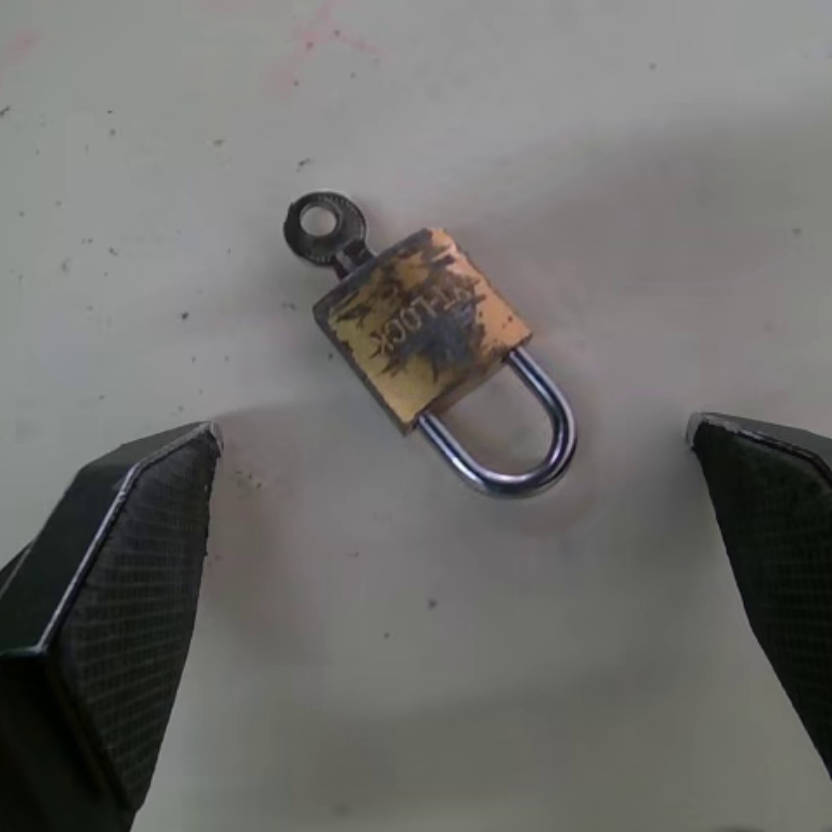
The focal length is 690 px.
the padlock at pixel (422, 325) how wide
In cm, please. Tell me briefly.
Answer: In reality, the padlock at pixel (422, 325) is 2.3 centimetres wide.
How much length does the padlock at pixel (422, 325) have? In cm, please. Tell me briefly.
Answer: Tip to tip, the padlock at pixel (422, 325) measures about 5.7 centimetres.
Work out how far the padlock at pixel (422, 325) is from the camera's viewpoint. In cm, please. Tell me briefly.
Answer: The distance from the camera to the padlock at pixel (422, 325) is 9.8 centimetres.
